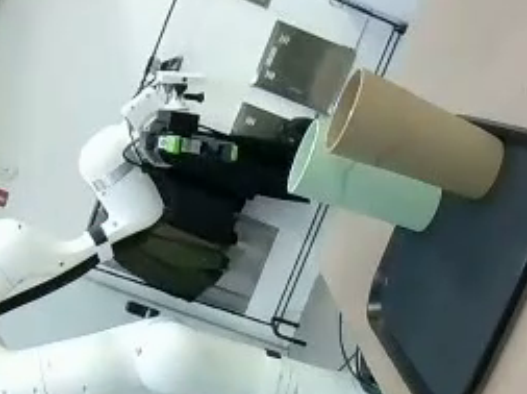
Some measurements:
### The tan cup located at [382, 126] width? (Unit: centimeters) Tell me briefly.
Somewhere near 6.9 centimeters.

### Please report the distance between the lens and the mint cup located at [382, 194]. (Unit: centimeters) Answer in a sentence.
The camera is 80.4 centimeters from the mint cup located at [382, 194].

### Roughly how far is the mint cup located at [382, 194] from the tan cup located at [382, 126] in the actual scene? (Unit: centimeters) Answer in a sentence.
It's about 15.8 centimeters.

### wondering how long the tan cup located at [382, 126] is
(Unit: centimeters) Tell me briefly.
Around 16.8 centimeters, longest side.

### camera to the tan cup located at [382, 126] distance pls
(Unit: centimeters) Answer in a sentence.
The depth is 65.4 centimeters.

